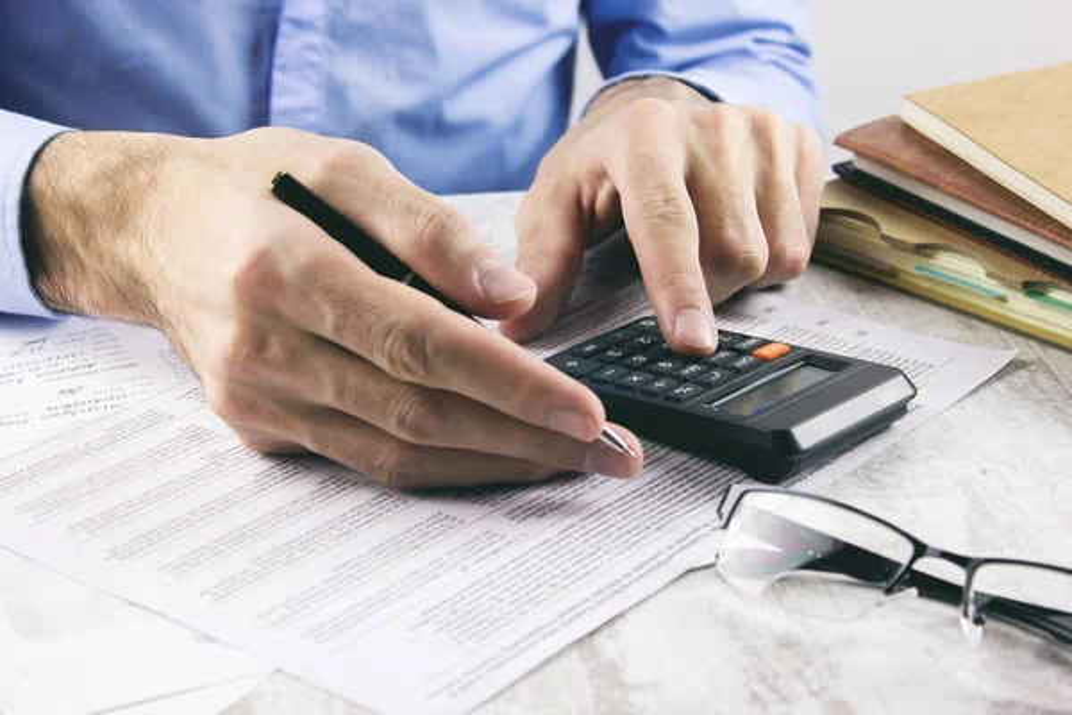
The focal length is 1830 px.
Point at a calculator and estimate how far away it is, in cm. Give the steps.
Position in the image: (738, 397)
Opposite edges: (549, 361), (903, 415)
Apparent span = √((903 - 549)² + (415 - 361)²) = 358 px
Real span ≈ 10.8 cm
Distance from the camera = focal length × real span / apparent span = 1830 × 10.8 / 358 = 55.2 cm
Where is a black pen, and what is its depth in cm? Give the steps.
Position in the image: (381, 258)
Opposite edges: (274, 179), (635, 454)
Apparent span = √((635 - 274)² + (454 - 179)²) = 454 px
Real span ≈ 13.3 cm
Distance from the camera = focal length × real span / apparent span = 1830 × 13.3 / 454 = 53.6 cm
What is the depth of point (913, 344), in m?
0.629
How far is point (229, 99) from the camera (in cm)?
79.7
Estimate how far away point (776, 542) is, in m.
0.485
